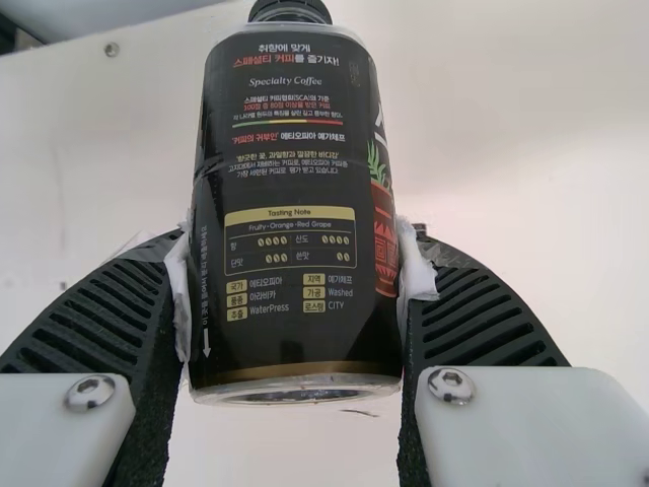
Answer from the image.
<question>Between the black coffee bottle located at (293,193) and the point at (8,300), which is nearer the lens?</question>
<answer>black coffee bottle located at (293,193)</answer>
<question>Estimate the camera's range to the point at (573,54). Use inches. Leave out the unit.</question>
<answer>10.0</answer>
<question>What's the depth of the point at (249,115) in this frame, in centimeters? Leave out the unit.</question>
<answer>10.2</answer>
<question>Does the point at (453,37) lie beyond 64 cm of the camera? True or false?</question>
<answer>false</answer>
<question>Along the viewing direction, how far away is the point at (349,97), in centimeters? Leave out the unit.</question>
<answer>10.7</answer>
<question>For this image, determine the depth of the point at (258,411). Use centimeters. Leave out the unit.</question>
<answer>27.1</answer>
